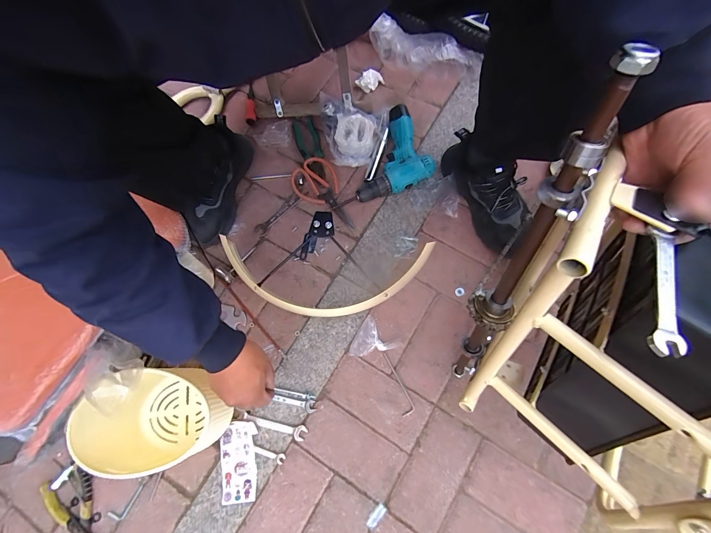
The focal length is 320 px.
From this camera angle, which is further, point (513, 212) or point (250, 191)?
point (250, 191)

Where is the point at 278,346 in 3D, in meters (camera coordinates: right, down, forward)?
(-0.160, 0.167, 0.674)

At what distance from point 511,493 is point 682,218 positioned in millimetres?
534

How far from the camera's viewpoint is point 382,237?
71.8cm

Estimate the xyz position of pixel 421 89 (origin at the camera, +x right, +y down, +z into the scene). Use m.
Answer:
(0.164, -0.440, 0.805)

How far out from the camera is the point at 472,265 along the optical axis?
679 mm

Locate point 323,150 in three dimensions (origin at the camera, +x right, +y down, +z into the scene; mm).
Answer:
(-75, -276, 772)

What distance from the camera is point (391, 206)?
28.86 inches

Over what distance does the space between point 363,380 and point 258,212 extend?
1.449 feet

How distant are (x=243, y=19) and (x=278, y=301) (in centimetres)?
47.9

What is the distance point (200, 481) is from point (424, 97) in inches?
38.26

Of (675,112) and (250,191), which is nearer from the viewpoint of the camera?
(675,112)

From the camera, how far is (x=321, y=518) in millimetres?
580

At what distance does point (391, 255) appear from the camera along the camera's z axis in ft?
2.313

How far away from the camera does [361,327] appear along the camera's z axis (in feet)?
2.084

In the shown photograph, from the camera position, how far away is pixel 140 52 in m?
0.232

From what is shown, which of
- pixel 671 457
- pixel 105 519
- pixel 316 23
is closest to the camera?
pixel 316 23

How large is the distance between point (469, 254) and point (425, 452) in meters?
0.396

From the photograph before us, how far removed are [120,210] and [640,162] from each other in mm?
505

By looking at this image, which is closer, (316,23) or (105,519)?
(316,23)

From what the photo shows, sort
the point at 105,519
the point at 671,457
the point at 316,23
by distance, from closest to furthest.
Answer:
the point at 316,23 < the point at 671,457 < the point at 105,519

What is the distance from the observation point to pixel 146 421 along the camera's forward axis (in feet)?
2.103

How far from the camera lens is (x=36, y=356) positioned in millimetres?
489
